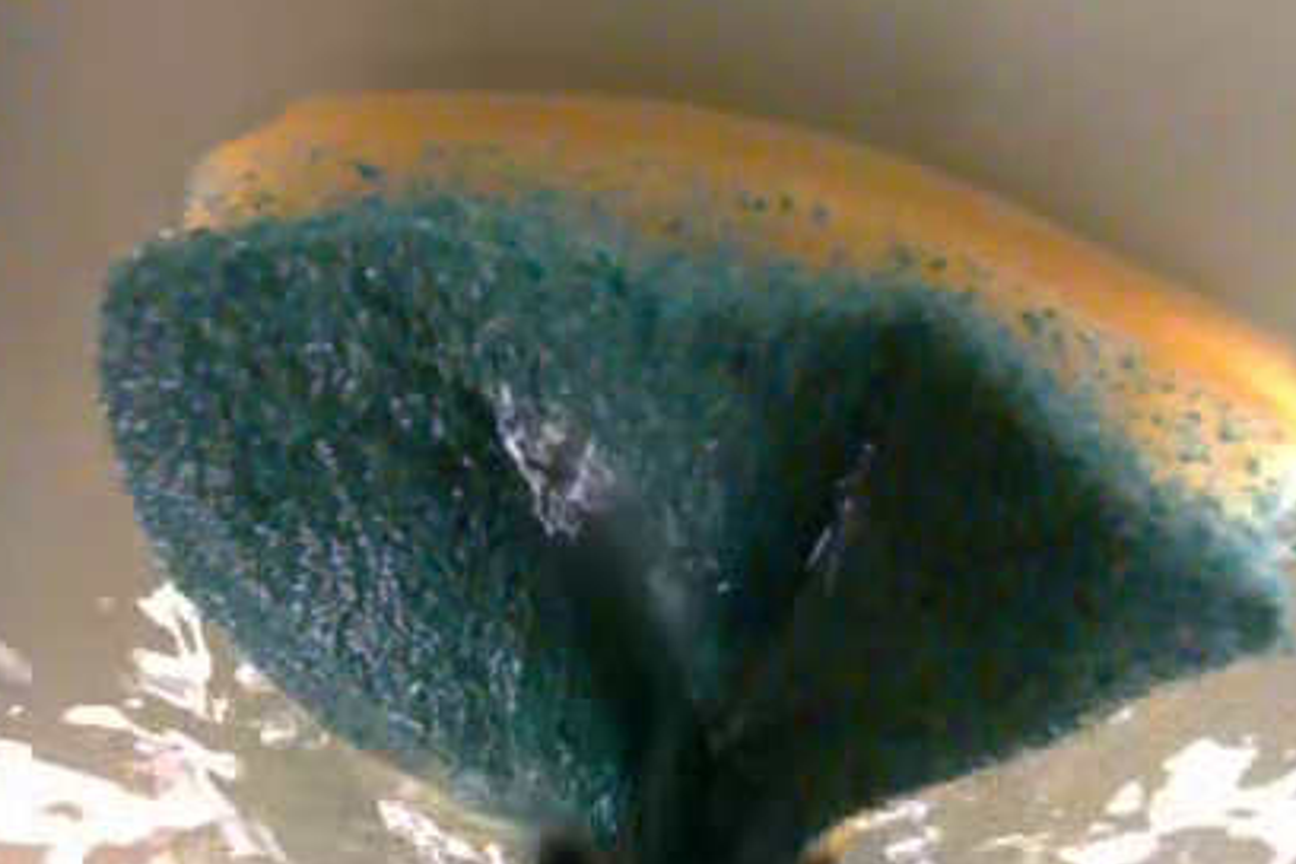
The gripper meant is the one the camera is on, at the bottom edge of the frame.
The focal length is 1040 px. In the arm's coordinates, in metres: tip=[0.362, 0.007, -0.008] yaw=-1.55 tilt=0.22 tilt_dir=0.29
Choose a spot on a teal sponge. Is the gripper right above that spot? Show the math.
Teal sponge: pixel (668, 525)
Where the gripper would land: (685, 825)
Offset right in the picture: about -0.001 m
Offset up in the picture: about 0.031 m
Picture right, in the arm's axes = (cos(yaw), sin(yaw)) = (cos(-1.55), sin(-1.55)) = (0.021, -1.000)
Picture up, in the arm's axes = (-sin(yaw), cos(yaw)) = (1.000, 0.021)
Move = offset right * picture right + offset up * picture up = -0.001 * (0.021, -1.000) + 0.031 * (1.000, 0.021) = (0.031, 0.002) m
Target = tip + move = (0.362, 0.007) + (0.031, 0.002) = (0.393, 0.009) m
Length of the move = sqrt(0.031^2 + 0.002^2) = 0.031 m
Lined up (within 0.02 m)? 0.031 >= 0.02, so no
